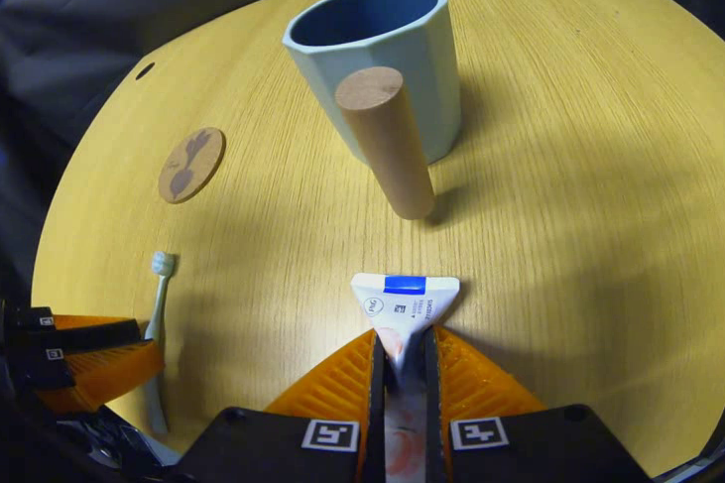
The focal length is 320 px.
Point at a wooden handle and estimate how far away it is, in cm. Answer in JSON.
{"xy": [372, 97], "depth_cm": 8.3}
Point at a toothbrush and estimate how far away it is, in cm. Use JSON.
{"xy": [165, 261], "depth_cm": 17.4}
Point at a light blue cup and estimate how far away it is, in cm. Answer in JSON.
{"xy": [377, 25], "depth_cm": 15.0}
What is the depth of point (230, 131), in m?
0.238
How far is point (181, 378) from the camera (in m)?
0.142
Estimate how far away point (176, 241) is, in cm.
19.4
